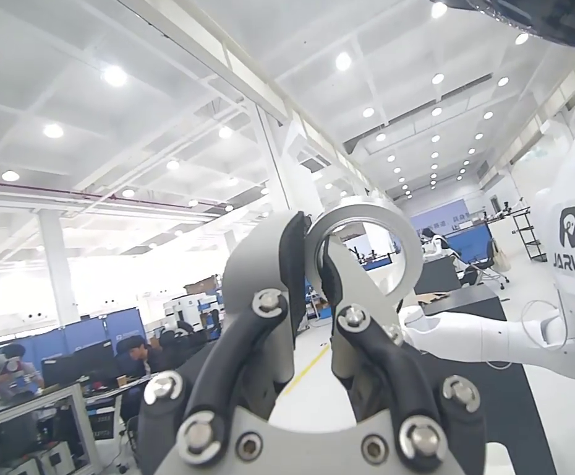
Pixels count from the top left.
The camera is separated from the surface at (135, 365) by 10.6 ft.
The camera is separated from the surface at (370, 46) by 14.6 ft.
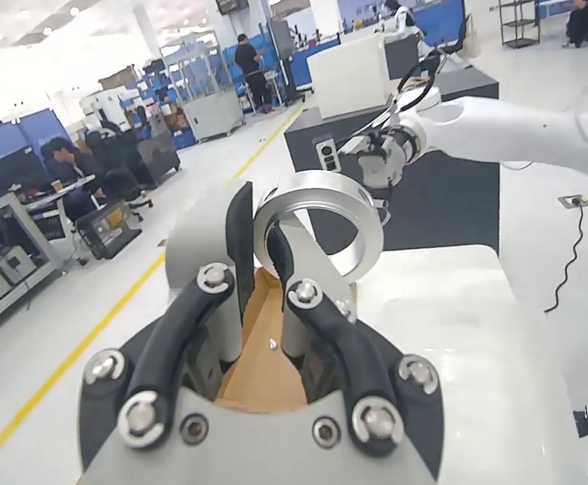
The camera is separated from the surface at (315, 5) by 19.6 ft.
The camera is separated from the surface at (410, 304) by 2.0 ft.
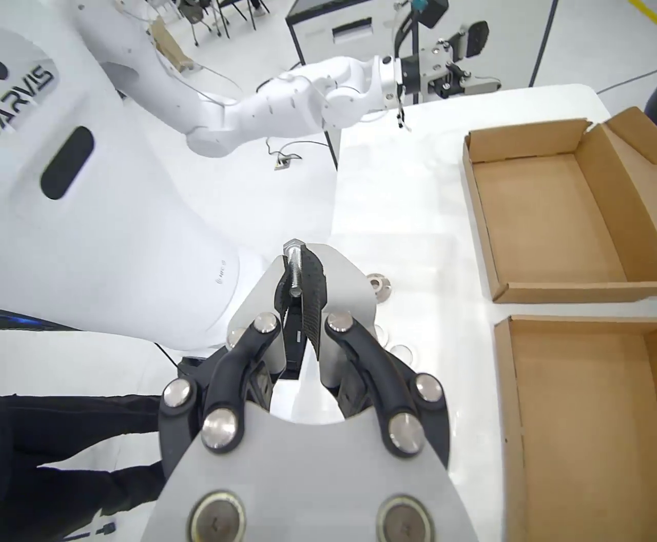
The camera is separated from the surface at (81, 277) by 0.7 ft.
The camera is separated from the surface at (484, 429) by 1.0 ft.
